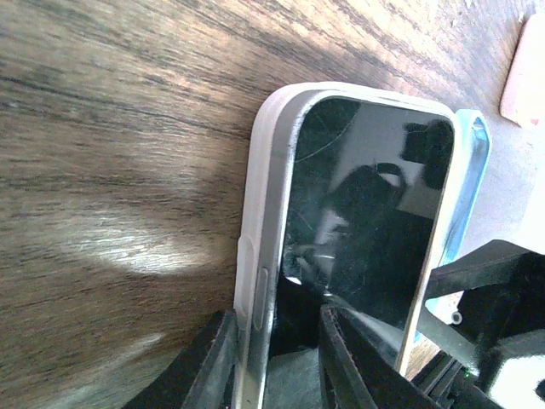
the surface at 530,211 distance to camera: 639 mm
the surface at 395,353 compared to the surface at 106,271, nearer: the surface at 106,271
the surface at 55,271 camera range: 60 mm
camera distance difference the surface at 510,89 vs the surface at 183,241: 177 mm
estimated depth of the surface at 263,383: 91 mm
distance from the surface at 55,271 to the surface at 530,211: 787 mm
